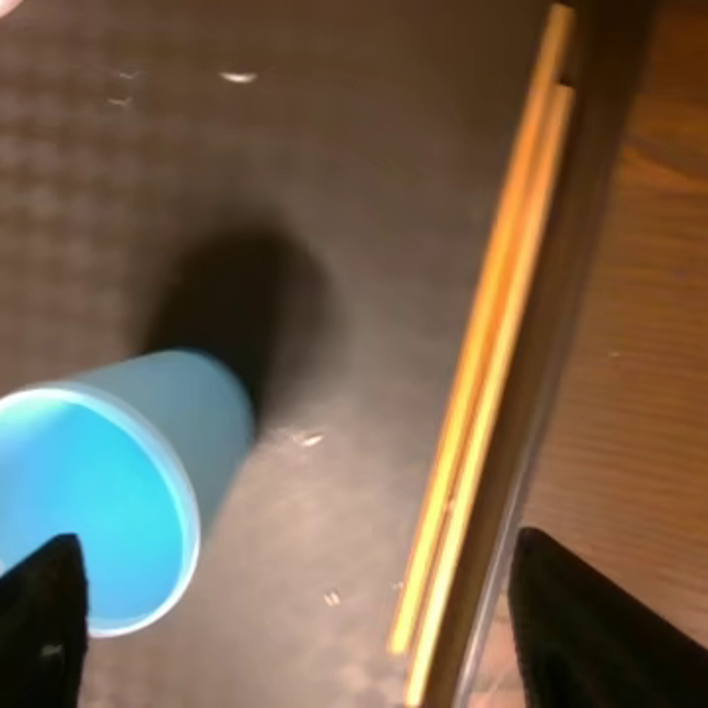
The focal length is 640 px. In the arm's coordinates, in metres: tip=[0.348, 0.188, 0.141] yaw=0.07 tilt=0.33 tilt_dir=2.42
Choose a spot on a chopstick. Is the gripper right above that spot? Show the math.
Chopstick: at (498, 258)
Spot straight below the gripper: (398, 370)
Offset right in the picture: about 0.033 m
Offset up in the picture: about 0.041 m
Picture right, in the arm's axes = (cos(yaw), sin(yaw)) = (cos(0.07), sin(0.07)) = (0.998, 0.070)
Picture up, in the arm's axes = (-sin(yaw), cos(yaw)) = (-0.070, 0.998)
Move = offset right * picture right + offset up * picture up = 0.033 * (0.998, 0.070) + 0.041 * (-0.070, 0.998) = (0.030, 0.043) m
Goal = tip + move = (0.348, 0.188) + (0.030, 0.043) = (0.378, 0.231) m
Length of the move = sqrt(0.030^2 + 0.043^2) = 0.052 m
Lined up (within 0.02 m)? 0.052 >= 0.02, so no
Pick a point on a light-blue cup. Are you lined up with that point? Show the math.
Light-blue cup: at (101, 455)
Spot straight below the gripper: (398, 370)
Offset right in the picture: about -0.107 m
Offset up in the picture: about -0.033 m
Picture right, in the arm's axes = (cos(yaw), sin(yaw)) = (cos(0.07), sin(0.07)) = (0.998, 0.070)
Picture up, in the arm's axes = (-sin(yaw), cos(yaw)) = (-0.070, 0.998)
Move = offset right * picture right + offset up * picture up = -0.107 * (0.998, 0.070) + (-0.033) * (-0.070, 0.998) = (-0.104, -0.040) m
Goal = tip + move = (0.348, 0.188) + (-0.104, -0.040) = (0.244, 0.148) m
Length of the move = sqrt((-0.104)^2 + (-0.040)^2) = 0.111 m
Lined up (within 0.02 m)? 0.111 >= 0.02, so no
